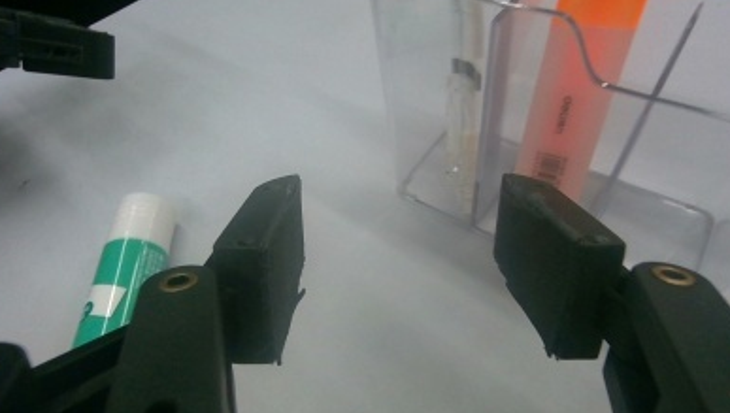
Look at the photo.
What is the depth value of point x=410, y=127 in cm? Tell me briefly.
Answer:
Its depth is about 16 centimetres.
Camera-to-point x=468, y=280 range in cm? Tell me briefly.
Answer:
Somewhere near 17 centimetres.
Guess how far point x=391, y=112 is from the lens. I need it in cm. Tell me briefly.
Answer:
Approximately 16 centimetres.
